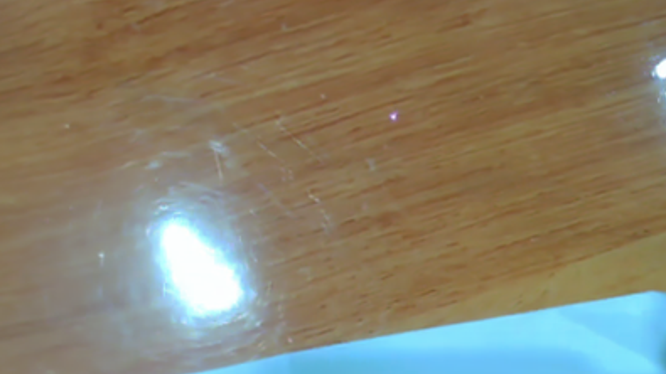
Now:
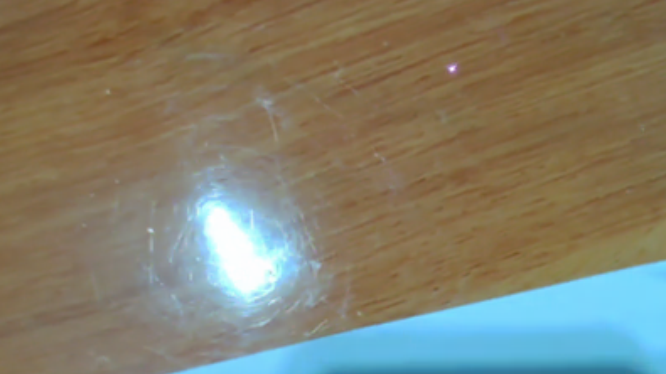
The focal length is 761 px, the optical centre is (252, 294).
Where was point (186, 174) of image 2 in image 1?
[136, 205]
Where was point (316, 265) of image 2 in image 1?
[252, 293]
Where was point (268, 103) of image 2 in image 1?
[215, 144]
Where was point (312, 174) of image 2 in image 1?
[253, 210]
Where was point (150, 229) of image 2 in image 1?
[101, 254]
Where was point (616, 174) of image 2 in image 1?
[524, 223]
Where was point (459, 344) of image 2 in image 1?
[379, 371]
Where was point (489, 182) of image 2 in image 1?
[412, 226]
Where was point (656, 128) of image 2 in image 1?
[561, 185]
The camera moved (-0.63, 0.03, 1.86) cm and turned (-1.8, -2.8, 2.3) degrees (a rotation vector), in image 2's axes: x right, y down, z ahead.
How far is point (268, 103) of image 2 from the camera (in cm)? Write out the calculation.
In image 1: (215, 144)
Lens distortion: small
Corrected for the turn = (215, 144) rotated by (1.8, 2.8, -2.3) degrees = (246, 120)
Disparity in x = 246 - 268 = -22 px
Pixels from centre = 246 - 252 = -6 px
Depth = (focal length * move right - pixels from centre * move ahead) / disparity = (761 * (-0.63) - (-6) * 1.86) / (-22) = (-479.43 - (-11.16)) / (-22) = -468.27 / (-22) = 21.3 cm
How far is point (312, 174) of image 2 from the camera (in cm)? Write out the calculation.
In image 1: (253, 210)
Lens distortion: small
Corrected for the turn = (253, 210) rotated by (1.8, 2.8, -2.3) degrees = (286, 185)
Disparity in x = 286 - 312 = -26 px
Pixels from centre = 286 - 252 = 34 px
Depth = (focal length * move right - pixels from centre * move ahead) / disparity = (761 * (-0.63) - 34 * 1.86) / (-26) = (-479.43 - 63.24) / (-26) = -542.67 / (-26) = 20.9 cm
